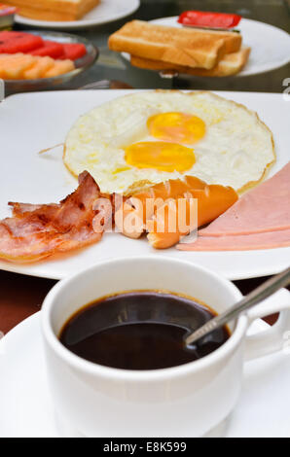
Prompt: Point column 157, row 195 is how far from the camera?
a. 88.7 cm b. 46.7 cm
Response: b

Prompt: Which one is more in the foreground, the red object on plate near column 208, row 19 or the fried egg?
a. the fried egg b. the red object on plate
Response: a

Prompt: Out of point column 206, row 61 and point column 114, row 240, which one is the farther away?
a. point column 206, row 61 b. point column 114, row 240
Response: a

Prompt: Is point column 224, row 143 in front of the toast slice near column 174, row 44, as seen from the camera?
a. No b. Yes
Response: b

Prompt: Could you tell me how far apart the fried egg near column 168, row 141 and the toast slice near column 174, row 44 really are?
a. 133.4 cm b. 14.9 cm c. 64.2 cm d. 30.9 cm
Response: b

